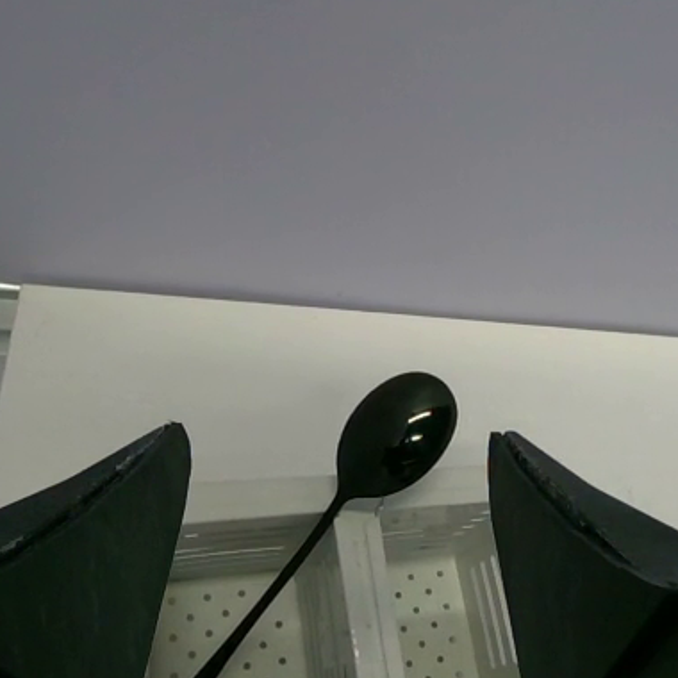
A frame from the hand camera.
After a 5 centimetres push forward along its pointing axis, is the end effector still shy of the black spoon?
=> Yes.
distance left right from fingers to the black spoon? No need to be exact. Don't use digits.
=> Right: two centimetres.
